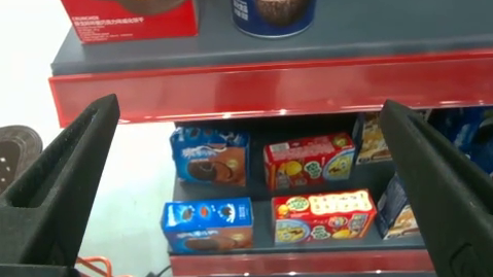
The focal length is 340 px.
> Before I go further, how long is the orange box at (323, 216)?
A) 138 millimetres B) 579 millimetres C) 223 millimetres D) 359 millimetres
A
